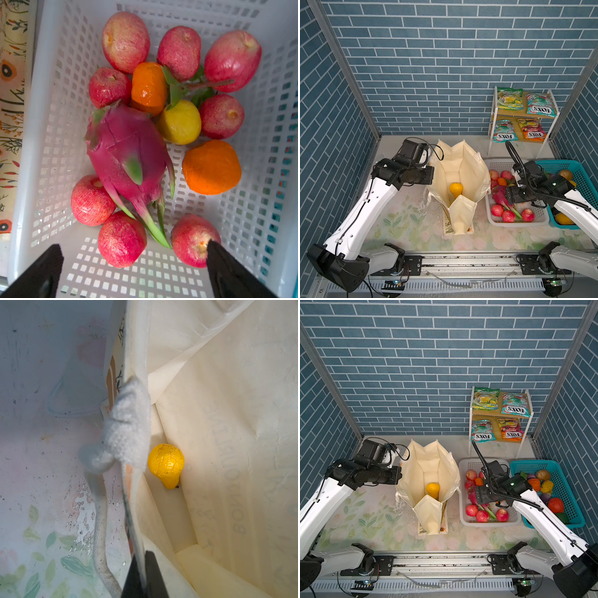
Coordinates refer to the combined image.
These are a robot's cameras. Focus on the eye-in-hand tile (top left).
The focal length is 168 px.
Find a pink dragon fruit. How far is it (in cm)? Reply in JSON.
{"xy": [126, 149], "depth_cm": 16.4}
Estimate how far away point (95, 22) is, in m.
0.208
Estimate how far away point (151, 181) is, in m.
0.187
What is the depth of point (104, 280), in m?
0.196
